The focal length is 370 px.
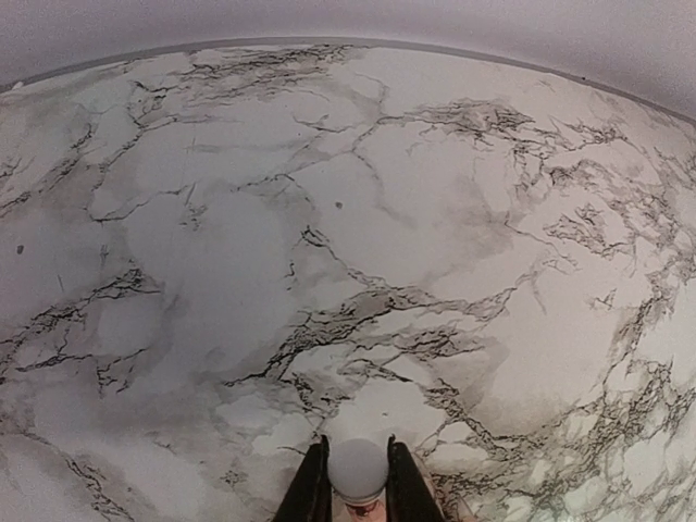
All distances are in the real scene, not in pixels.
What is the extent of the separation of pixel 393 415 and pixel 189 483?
0.319 feet

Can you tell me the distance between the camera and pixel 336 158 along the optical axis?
7.74 inches

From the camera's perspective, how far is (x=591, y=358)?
0.193m

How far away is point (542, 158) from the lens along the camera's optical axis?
9.33 inches

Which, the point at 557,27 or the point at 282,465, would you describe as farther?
the point at 557,27

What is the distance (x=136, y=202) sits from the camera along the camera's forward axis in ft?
0.538

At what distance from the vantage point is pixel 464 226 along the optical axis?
0.200 meters

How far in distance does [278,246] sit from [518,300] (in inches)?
5.24

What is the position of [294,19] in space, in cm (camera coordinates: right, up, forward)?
(-4.5, 18.7, 23.0)

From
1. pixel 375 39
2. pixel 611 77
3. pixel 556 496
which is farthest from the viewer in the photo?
pixel 611 77

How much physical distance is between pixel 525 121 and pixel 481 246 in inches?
5.01

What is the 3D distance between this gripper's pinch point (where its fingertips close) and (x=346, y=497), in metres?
0.028

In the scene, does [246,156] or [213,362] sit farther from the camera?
[246,156]

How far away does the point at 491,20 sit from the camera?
10.02 inches

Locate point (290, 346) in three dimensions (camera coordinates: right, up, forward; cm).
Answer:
(-2.8, -3.5, 16.0)

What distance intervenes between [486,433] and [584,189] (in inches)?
7.65

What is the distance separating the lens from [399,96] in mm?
224

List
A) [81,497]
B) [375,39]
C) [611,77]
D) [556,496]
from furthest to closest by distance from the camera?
[611,77] → [375,39] → [556,496] → [81,497]

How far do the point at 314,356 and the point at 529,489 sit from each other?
0.138m

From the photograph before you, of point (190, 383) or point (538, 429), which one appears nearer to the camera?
point (190, 383)

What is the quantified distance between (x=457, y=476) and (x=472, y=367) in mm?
56

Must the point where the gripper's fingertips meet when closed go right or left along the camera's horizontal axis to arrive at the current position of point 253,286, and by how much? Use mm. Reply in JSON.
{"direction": "left", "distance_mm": 47}

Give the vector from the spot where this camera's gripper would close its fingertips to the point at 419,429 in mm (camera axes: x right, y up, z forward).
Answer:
(29, -22, 67)

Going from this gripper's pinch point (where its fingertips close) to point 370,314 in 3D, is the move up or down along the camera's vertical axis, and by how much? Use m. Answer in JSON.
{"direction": "up", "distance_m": 0.031}

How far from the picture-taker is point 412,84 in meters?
0.231

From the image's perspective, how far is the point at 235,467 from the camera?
0.137 metres

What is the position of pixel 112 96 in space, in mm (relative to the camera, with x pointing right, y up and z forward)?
(-153, 109, 180)
